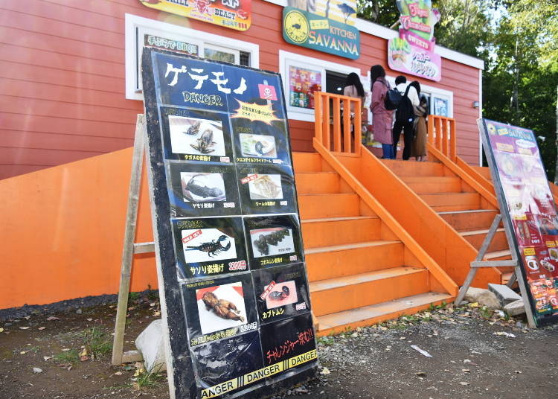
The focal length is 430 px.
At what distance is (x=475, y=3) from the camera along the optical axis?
22.8m

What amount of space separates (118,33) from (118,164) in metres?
2.22

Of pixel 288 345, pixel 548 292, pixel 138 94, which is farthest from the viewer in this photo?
pixel 138 94

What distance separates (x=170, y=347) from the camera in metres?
2.45

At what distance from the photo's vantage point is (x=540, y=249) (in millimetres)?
4598

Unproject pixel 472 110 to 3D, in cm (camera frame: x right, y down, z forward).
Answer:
(526, -242, 1172)

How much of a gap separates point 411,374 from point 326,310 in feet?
4.06

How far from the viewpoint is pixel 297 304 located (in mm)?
3098

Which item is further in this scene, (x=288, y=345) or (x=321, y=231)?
(x=321, y=231)

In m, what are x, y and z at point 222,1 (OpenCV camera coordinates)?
(-0.95, -3.31, 7.19)

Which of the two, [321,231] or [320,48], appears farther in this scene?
[320,48]

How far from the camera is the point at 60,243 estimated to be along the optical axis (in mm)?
5109

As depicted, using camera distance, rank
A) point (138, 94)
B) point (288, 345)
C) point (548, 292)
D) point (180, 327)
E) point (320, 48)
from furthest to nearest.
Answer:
point (320, 48)
point (138, 94)
point (548, 292)
point (288, 345)
point (180, 327)

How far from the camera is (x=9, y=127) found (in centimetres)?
548

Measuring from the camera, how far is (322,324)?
4133 millimetres

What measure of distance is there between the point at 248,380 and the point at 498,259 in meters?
4.82

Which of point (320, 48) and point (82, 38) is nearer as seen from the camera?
point (82, 38)

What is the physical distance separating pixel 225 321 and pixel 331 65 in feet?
23.6

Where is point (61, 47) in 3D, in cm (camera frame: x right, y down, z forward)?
(-296, -207, 586)

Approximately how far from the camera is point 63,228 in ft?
16.8

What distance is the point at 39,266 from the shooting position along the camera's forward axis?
4988 mm

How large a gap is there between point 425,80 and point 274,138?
329 inches

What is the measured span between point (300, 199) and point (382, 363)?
2.63 meters
